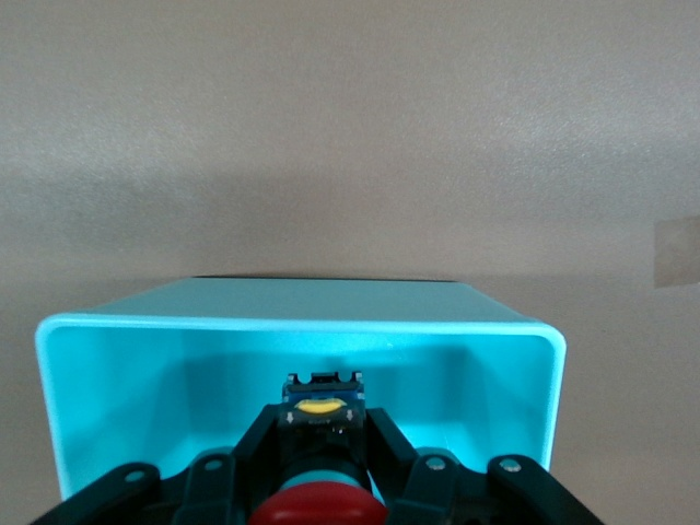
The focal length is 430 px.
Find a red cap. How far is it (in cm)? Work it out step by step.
Pixel: (318, 510)
Edge pixels: (264, 502), (380, 502)
Size in pixels = 380 - 264 = 116 px
Physical size: about 2.7 cm
Depth = focal length * physical size / size in pixels = 430 * 2.7 / 116 = 10.0 cm
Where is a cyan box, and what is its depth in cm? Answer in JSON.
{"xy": [131, 383], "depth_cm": 14.9}
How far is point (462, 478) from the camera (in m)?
0.107
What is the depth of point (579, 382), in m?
0.191
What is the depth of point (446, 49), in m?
0.161
